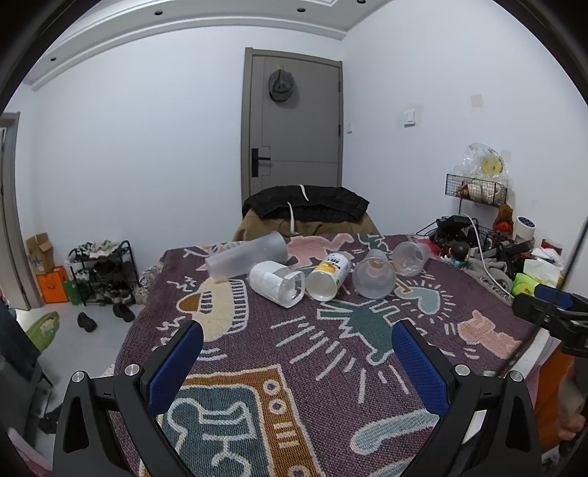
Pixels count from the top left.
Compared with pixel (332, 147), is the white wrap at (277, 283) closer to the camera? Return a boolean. True
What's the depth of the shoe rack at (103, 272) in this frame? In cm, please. 135.6 cm
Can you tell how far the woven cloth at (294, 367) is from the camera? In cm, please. 27.6 cm
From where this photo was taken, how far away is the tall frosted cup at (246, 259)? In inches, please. 20.0 in
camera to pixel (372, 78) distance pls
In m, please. 1.221 m
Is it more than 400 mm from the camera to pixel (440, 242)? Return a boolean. True
